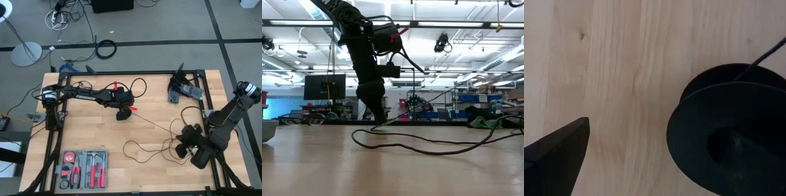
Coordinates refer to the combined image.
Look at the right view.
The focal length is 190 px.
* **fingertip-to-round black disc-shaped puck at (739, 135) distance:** 4.6 cm.
